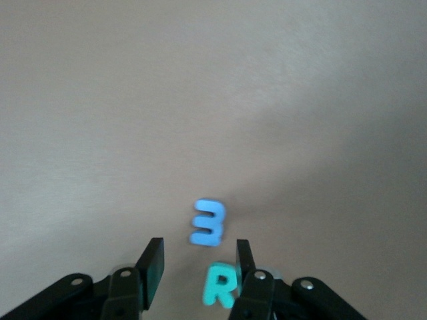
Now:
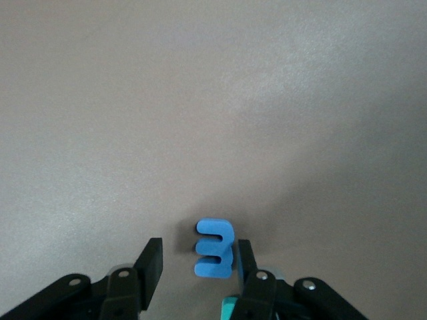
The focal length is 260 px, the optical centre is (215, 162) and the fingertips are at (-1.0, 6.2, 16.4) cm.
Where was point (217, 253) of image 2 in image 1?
[209, 226]
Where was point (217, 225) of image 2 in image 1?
[211, 204]
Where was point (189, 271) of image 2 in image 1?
[184, 240]
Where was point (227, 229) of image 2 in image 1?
[219, 208]
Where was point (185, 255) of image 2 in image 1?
[182, 227]
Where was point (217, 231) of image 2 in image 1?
[211, 209]
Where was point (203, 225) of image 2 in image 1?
[198, 203]
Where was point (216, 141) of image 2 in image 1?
[216, 140]
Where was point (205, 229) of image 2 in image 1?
[200, 206]
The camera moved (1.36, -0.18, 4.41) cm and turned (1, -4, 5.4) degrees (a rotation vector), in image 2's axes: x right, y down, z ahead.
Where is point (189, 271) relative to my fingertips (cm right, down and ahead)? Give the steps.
Match in image 1: (184, 240)
Lens distortion: small
Without the rotation = (184, 240) rotated by (-1, 4, -5.4) degrees = (210, 246)
Parallax in y = 246 - 271 = -25 px
Pixels from centre = 246 - 162 = 84 px
Depth = (focal length × move down - pixels from centre × move ahead) / parallax = (260 × (-0.18) - 84 × 4.41) / (-25) = (-46.8 - 370.44) / (-25) = -417.24 / (-25) = 16.7 cm
Right of the camera = (x - centre x) × depth / focal length = (189 - 215) × 16.7 / 260 = -1.7 cm
Down from the camera = (y - centre y) × depth / focal length = (271 - 162) × 16.7 / 260 = 7.0 cm
From the fingertips = (right, down, depth) - fingertips = (-1.7, 7.0, 16.7) - (-1.0, 6.2, 16.4) = (-0.7, 0.8, 0.3) cm
Between the fingers? yes
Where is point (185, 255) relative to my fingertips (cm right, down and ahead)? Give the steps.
Match in image 1: (182, 227)
Lens distortion: small
Without the rotation = (182, 227) rotated by (-1, 4, -5.4) degrees = (207, 233)
Parallax in x = 207 - 185 = 22 px
Pixels from centre = 207 - 215 = -8 px
Depth = (focal length × move right - pixels from centre × move ahead) / parallax = (260 × 1.36 - (-8) × 4.41) / 22 = (353.6 - (-35.28)) / 22 = 388.88 / 22 = 17.7 cm
Right of the camera = (x - centre x) × depth / focal length = (185 - 215) × 17.7 / 260 = -2.0 cm
Down from the camera = (y - centre y) × depth / focal length = (255 - 162) × 17.7 / 260 = 6.3 cm
From the fingertips = (right, down, depth) - fingertips = (-2.0, 6.3, 17.7) - (-1.0, 6.2, 16.4) = (-1.0, 0.1, 1.3) cm
Between the fingers? maybe
